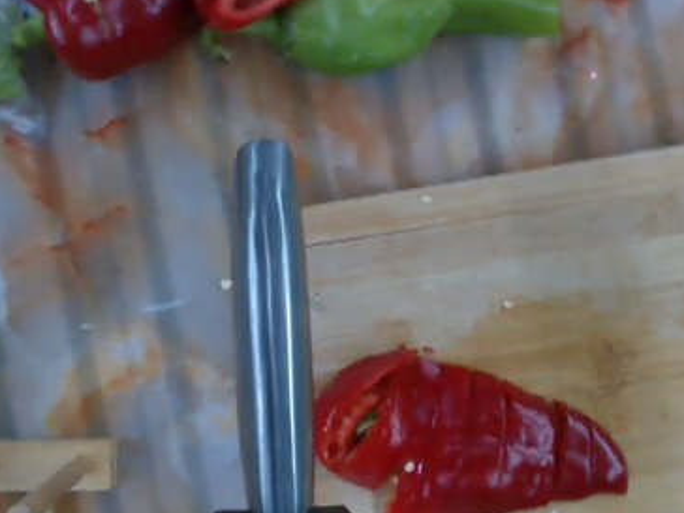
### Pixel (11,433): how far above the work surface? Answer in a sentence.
It's 0.0 centimetres up.

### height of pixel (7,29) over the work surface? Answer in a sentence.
Its height is 1.9 centimetres.

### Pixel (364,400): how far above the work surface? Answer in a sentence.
It's 3.4 centimetres up.

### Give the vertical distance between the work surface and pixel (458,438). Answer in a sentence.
Its height is 3.1 centimetres.

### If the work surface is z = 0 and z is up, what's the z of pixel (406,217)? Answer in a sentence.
It's 1.7 centimetres up.

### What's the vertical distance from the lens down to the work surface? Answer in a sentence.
It's 39.0 centimetres up.

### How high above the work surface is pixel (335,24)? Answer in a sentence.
It's 2.9 centimetres up.

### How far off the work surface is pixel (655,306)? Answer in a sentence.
It's 1.7 centimetres up.

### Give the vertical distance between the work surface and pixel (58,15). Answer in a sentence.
It's 4.8 centimetres up.

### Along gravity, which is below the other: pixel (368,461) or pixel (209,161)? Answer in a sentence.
It's pixel (209,161).

